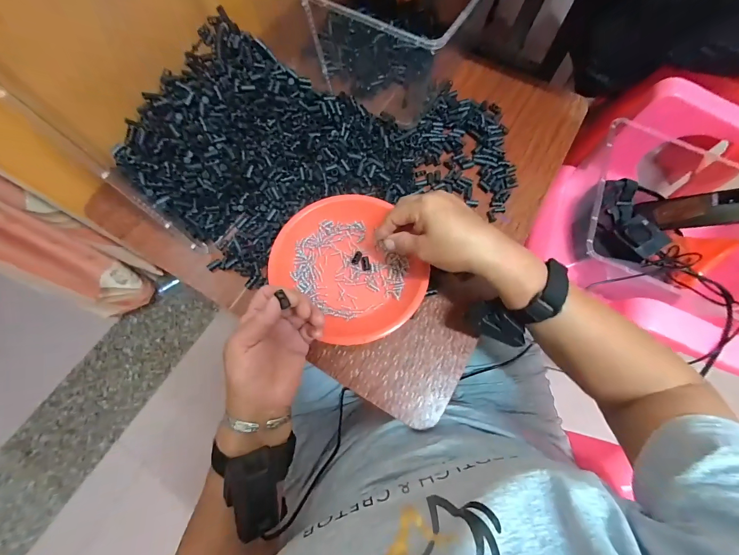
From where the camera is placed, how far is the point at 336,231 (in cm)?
42.8

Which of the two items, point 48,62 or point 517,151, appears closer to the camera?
point 48,62

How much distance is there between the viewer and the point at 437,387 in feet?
1.208

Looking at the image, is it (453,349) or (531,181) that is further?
(531,181)

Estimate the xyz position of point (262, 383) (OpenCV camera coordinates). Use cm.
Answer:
(-9.7, 9.6, 28.2)

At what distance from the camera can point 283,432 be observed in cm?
29.3

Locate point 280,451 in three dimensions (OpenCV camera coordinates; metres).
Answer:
(-0.080, 0.156, 0.280)

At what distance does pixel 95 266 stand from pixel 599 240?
3.657 ft

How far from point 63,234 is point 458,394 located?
79.3cm

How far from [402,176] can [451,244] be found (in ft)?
0.643

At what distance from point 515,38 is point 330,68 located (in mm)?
329

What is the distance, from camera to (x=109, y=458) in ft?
2.694

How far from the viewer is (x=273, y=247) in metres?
0.399

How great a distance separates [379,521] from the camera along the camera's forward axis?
0.217 meters

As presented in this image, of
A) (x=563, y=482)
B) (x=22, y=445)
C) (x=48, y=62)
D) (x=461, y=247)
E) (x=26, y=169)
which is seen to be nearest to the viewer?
(x=563, y=482)

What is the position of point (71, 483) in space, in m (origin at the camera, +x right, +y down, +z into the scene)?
(-0.761, 0.526, 0.796)

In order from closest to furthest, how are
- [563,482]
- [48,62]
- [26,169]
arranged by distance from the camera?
1. [563,482]
2. [48,62]
3. [26,169]

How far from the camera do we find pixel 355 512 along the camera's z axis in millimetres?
230

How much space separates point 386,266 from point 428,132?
230 millimetres

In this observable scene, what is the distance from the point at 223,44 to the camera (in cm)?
43.1

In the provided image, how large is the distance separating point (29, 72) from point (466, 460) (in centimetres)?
56.7

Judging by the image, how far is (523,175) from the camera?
0.457 m

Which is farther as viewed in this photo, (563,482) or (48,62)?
(48,62)
